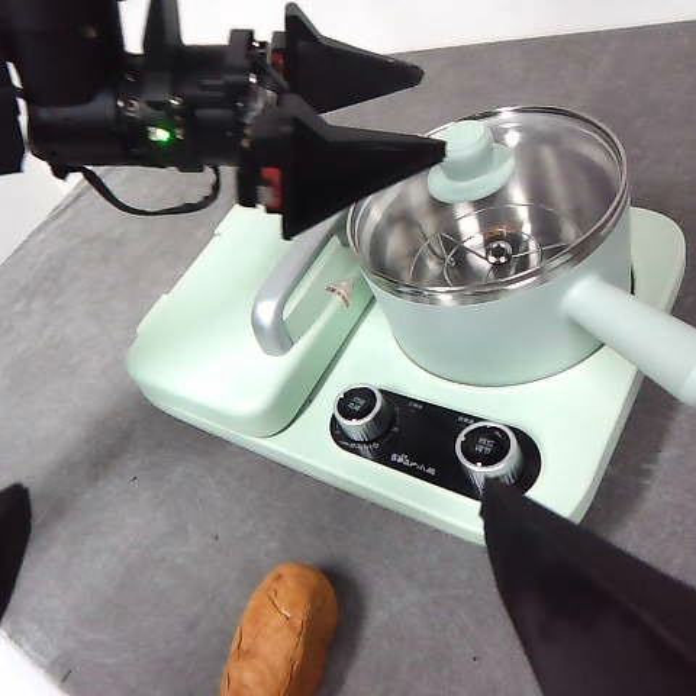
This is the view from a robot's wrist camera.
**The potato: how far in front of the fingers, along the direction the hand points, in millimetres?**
175 mm

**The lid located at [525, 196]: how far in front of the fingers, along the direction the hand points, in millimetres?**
286 mm

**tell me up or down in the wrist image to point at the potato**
down

